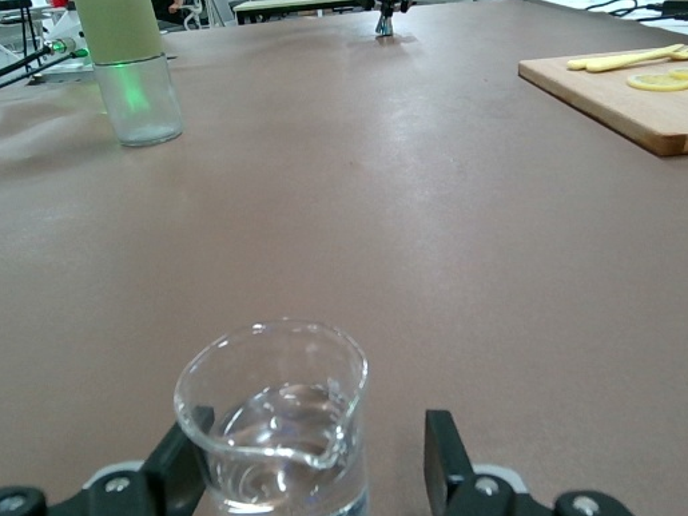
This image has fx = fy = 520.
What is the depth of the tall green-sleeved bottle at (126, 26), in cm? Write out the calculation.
Real size ≈ 6.7 cm
Endpoints: (86, 38), (154, 18)
Size in the image = √((154 − 86)² + (38 − 18)²) = 71 px
Depth = focal length × real size ÷ size in the image = 520 × 6.7 ÷ 71 = 49.1 cm
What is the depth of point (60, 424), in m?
0.20
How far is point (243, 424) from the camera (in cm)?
15.7
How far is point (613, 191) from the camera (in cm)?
34.3
